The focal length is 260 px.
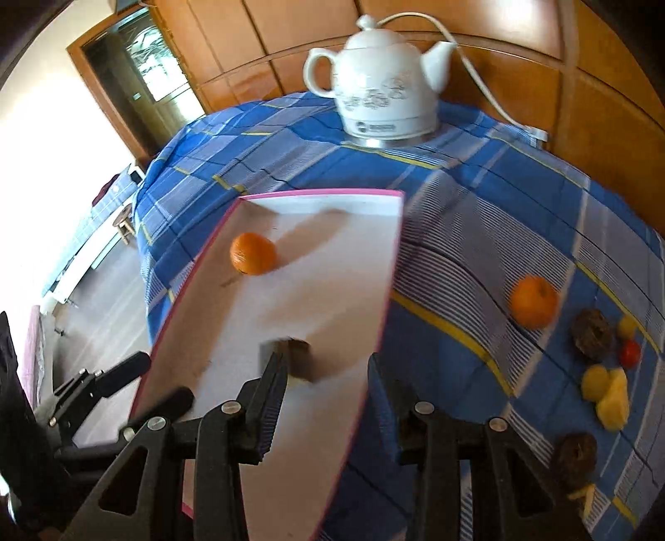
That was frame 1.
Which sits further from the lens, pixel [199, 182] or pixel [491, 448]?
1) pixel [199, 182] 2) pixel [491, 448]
1)
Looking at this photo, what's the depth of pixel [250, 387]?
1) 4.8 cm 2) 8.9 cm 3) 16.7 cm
2)
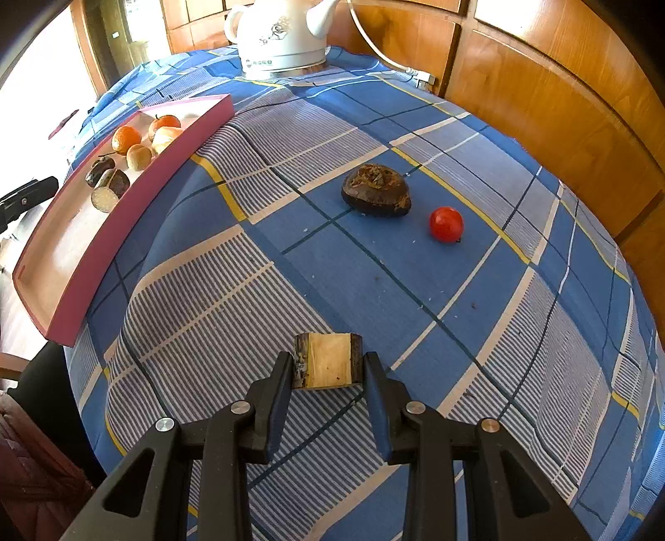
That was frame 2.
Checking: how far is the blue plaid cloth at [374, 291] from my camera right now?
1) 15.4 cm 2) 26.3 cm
1)
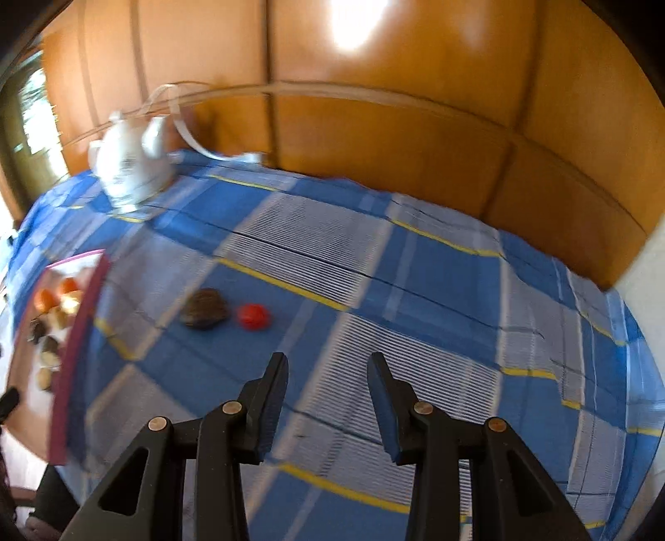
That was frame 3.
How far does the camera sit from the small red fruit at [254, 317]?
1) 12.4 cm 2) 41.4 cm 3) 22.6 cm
3)
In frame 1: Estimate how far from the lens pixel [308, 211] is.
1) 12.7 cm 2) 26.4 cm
2)
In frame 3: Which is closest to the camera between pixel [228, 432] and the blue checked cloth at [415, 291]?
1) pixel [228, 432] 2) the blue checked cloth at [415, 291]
1)
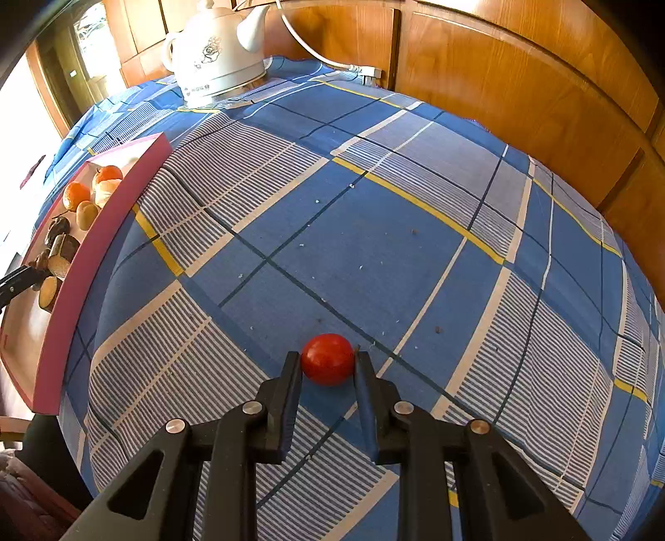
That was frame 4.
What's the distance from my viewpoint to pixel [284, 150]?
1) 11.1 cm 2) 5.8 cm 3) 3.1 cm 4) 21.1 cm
4)
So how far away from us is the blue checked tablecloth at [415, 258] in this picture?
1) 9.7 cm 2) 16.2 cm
2)
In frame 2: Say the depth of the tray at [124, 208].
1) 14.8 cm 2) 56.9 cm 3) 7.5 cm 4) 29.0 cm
1)
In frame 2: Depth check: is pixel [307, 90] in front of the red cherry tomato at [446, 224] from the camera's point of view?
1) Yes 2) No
2)
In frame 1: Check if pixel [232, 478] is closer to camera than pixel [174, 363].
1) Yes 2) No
1)
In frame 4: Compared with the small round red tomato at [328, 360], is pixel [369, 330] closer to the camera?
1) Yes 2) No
2)
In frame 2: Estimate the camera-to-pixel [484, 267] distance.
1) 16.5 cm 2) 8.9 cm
1)
